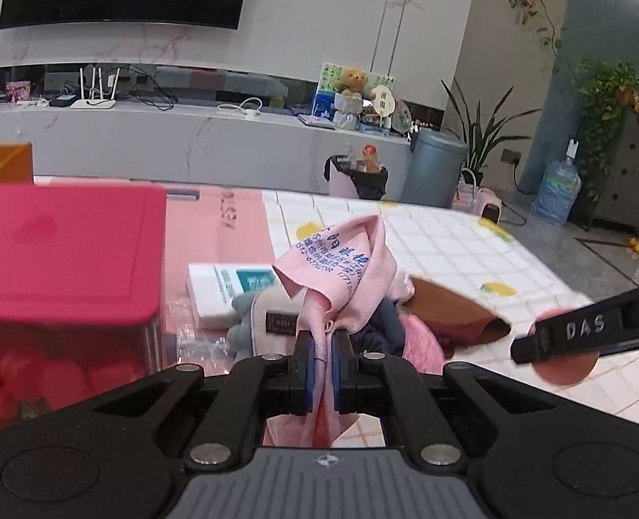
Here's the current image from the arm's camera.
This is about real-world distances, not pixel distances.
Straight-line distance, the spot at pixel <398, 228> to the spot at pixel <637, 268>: 2.37 m.
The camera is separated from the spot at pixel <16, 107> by 1.24 m.
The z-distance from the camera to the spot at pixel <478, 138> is 1.89 m.
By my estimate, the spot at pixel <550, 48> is 1.88 m from the camera.
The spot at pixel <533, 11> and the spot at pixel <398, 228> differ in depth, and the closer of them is the spot at pixel <398, 228>.
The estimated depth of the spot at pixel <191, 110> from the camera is 1.50 m.
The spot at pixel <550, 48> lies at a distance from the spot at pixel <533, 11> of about 0.27 m.
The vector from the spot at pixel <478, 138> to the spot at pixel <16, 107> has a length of 2.26 m.
